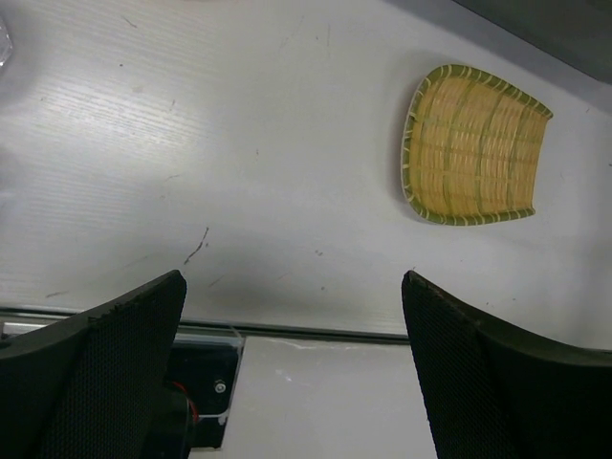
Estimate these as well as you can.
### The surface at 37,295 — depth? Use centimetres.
~30.9 centimetres

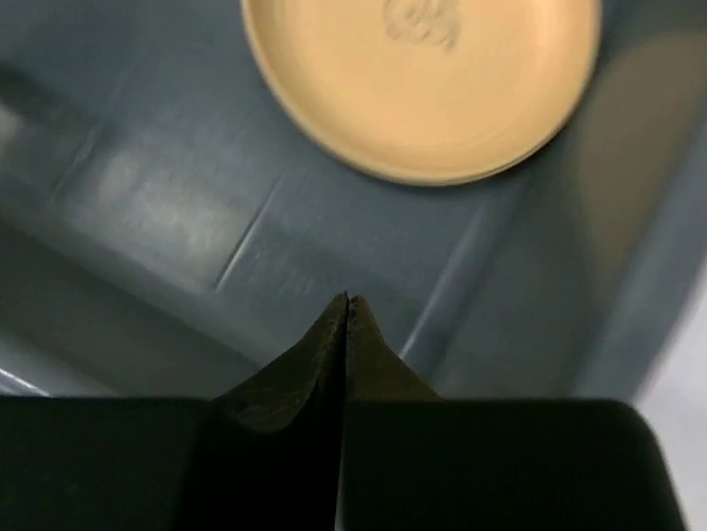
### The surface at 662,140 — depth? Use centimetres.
~20.4 centimetres

